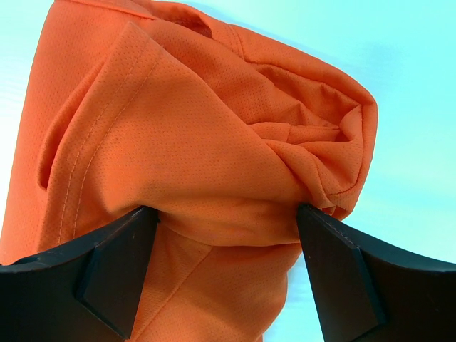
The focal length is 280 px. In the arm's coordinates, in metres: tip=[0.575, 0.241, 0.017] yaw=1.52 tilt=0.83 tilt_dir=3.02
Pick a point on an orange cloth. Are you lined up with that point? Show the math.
Orange cloth: at (164, 107)
Going straight down, the gripper lands at: (225, 209)
Gap right in the image ≈ -0.028 m
Gap up in the image ≈ 0.048 m
Image right, in the arm's axes = (cos(yaw), sin(yaw)) = (cos(1.52), sin(1.52)) = (0.051, 0.999)
Image up, in the arm's axes = (-sin(yaw), cos(yaw)) = (-0.999, 0.051)
Move = gap right * image right + gap up * image up = -0.028 * (0.051, 0.999) + 0.048 * (-0.999, 0.051) = (-0.049, -0.026) m
Goal = tip + move = (0.575, 0.241) + (-0.049, -0.026) = (0.526, 0.215) m
Length of the move = sqrt((-0.049)^2 + (-0.026)^2) = 0.055 m
Lined up (within 0.02 m)? 0.055 >= 0.02, so no
